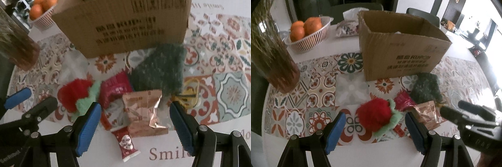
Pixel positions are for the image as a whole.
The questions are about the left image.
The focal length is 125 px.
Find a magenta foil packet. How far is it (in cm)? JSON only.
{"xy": [113, 90], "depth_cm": 22.0}
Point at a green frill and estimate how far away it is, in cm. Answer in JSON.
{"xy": [86, 103], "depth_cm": 18.7}
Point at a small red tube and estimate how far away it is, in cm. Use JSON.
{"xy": [125, 143], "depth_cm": 18.5}
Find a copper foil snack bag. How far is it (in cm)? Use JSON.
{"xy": [143, 111], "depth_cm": 18.5}
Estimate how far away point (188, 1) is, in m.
0.153
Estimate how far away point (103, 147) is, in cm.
20.4
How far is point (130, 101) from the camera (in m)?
0.201
